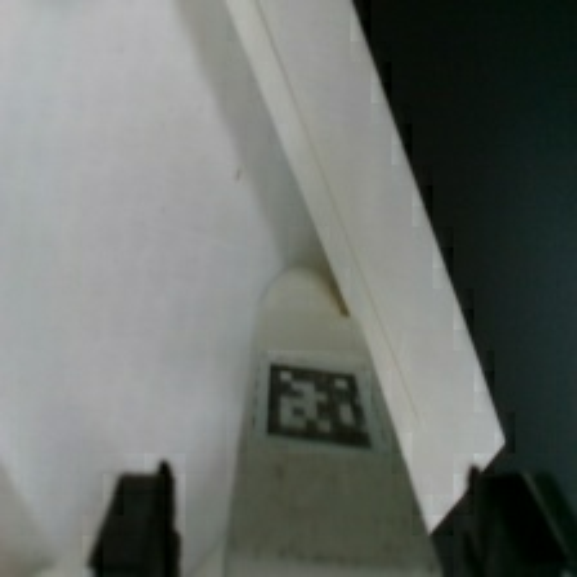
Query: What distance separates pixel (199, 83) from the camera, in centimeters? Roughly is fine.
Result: The depth is 13 cm.
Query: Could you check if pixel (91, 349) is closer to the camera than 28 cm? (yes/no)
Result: Yes.
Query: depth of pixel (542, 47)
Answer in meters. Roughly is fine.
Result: Somewhere near 0.14 m.
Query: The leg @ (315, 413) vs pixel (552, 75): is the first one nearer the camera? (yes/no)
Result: Yes.
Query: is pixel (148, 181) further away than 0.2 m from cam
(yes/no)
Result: No.
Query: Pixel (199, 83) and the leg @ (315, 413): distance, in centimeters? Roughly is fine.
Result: ~8 cm
